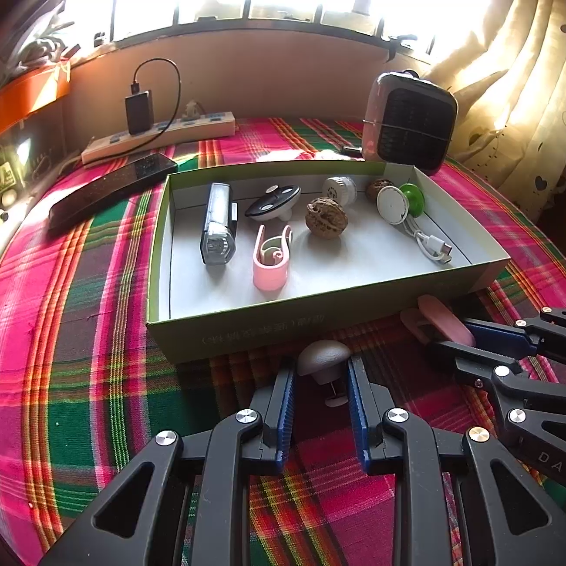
Is the green box at (x=241, y=331) down or up from the green-and-white spool as it appears in the image?
Answer:
down
When the black-and-white oval gadget is moved to the dark phone, does it go right or left in the photo?
Answer:
left
In the camera view, which way is the grey mushroom-shaped knob from the small heater: left or right?
Answer:
left
The black-and-white oval gadget is where the green-and-white spool has to end up. Which way does it move, left or right?
Answer:
left
Is the walnut located up or down from the small heater, as seen in the picture?
Answer:
down
